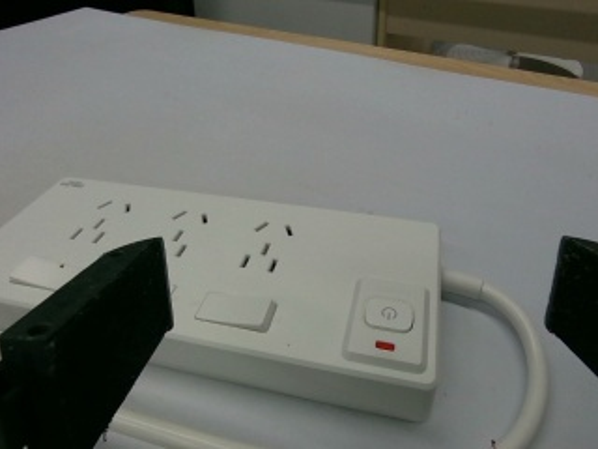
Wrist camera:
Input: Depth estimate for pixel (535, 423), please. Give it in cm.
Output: Approximately 13.8cm.
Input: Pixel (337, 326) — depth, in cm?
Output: Roughly 15.2cm from the viewpoint.
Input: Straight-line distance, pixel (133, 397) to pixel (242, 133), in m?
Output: It's about 0.210m.
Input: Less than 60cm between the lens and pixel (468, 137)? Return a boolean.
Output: true
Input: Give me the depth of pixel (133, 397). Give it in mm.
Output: Somewhere near 162mm.
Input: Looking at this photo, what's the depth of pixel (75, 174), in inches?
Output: It's 11.3in away.
